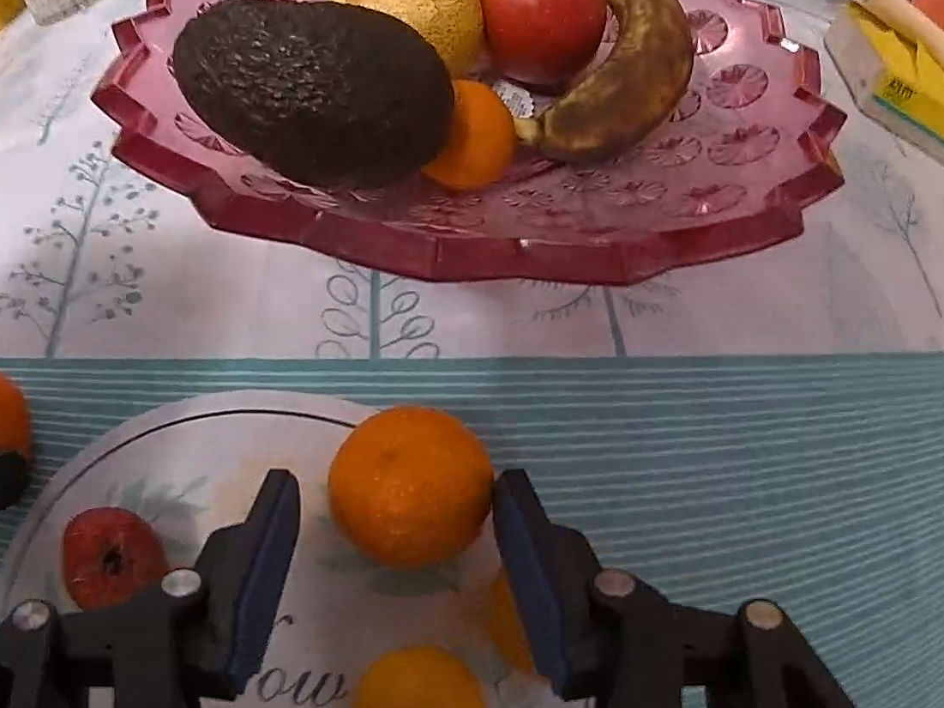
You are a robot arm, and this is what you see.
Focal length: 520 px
With image rows numbered from the top starting at zero, is the row number of the browned banana smaller than that of the orange at pixel 410,481?
yes
Viewed upside down, would the orange at pixel 410,481 look lower in the photo than the red apple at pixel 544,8?
no
Turn this photo 90° to the right: does the orange at pixel 410,481 end up below or above the browned banana?
above
If this were one lens of a stereo pair, which would show the smaller disparity between left and right images: the orange at pixel 410,481 or the red apple?
the red apple
If the photo were mistakenly rotated 180 degrees and then flipped left-to-right, which side of centre would the browned banana be on, right or left?
right
